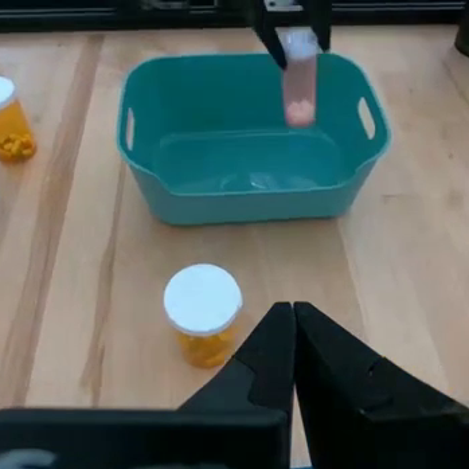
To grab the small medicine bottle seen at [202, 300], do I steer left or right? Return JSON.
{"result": "left"}

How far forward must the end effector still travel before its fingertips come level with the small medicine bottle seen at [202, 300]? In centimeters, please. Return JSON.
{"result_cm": 13}

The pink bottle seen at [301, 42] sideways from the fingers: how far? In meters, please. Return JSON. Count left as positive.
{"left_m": -0.02}

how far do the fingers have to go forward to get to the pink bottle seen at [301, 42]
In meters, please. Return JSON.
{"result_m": 0.21}

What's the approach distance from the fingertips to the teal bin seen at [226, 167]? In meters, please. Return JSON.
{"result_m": 0.31}

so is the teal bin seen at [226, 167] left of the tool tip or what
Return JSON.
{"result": true}

